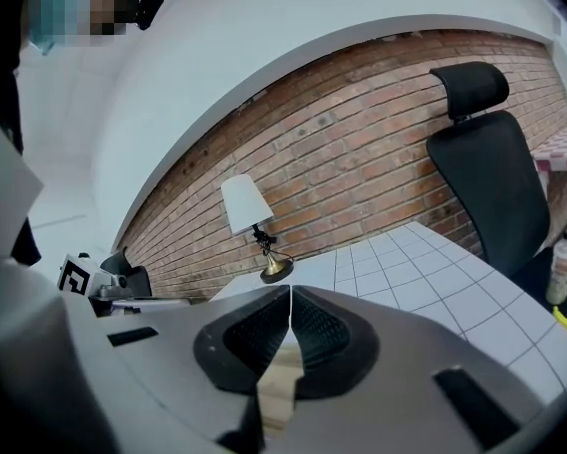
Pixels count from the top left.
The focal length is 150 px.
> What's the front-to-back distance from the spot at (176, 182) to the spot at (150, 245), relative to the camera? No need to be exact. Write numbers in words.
thirty-two centimetres
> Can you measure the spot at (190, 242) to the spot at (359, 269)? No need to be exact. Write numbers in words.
ninety-one centimetres
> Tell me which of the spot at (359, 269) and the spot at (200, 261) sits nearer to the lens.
the spot at (359, 269)
